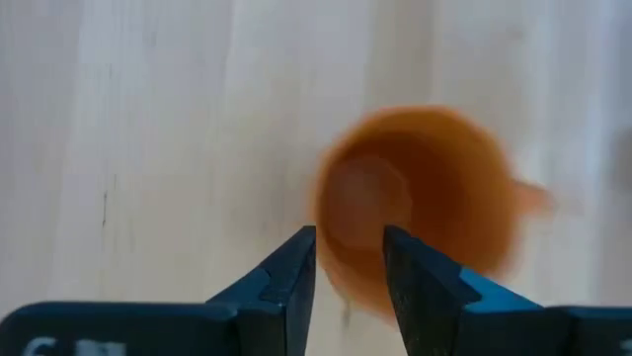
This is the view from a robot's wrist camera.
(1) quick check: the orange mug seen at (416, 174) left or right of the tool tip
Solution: right
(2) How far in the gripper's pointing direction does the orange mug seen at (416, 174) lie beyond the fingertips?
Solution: 10.3 cm
